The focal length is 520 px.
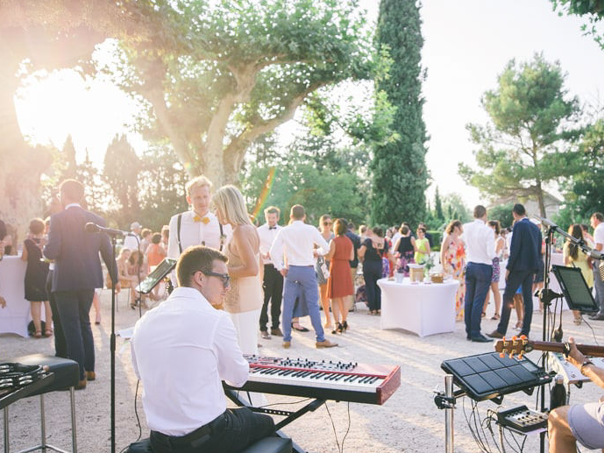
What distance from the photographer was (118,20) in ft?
17.4

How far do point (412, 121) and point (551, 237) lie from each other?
23.6 metres

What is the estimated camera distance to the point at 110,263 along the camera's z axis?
426 centimetres

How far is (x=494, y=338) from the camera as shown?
24.6 ft

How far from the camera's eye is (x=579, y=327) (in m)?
8.37

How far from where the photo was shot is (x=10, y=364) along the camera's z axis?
351cm

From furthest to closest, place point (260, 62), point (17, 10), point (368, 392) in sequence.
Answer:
point (260, 62), point (17, 10), point (368, 392)

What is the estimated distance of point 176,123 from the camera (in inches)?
682

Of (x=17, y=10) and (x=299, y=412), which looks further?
(x=17, y=10)

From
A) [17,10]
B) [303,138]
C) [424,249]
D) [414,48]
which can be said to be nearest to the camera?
[17,10]

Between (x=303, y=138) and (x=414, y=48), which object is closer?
(x=414, y=48)

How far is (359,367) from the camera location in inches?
133

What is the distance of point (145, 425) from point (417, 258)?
8.68 metres

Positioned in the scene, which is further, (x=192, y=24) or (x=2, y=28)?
(x=192, y=24)

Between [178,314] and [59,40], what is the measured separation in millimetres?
8318

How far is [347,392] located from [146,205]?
39972 mm

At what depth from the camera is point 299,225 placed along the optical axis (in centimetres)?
747

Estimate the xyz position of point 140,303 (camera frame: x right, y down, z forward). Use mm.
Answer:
(-3093, 1552, 10953)

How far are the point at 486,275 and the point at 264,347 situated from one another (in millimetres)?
3462

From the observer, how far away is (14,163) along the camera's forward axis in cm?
1029

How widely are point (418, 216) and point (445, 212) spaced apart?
1678cm

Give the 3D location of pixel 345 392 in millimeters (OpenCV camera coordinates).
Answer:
(260, 946, 2935)

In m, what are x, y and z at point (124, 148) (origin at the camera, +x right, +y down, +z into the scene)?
(-13.24, -5.91, 43.67)
